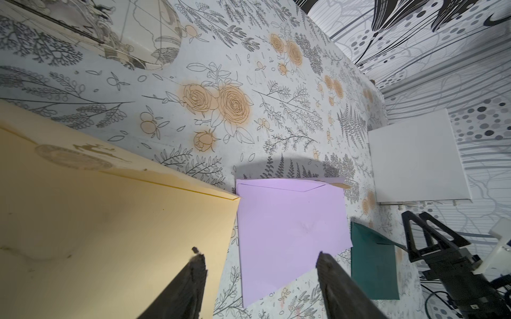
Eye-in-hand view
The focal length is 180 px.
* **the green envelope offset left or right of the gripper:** Right 22.5 cm.
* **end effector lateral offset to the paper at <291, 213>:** Right 4.2 cm.
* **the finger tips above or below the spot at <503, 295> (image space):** Above.
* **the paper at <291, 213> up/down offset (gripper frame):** Down 6.9 cm.
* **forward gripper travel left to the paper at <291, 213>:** 11.1 cm.
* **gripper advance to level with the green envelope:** 17.3 cm.
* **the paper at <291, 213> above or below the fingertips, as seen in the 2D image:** Above.
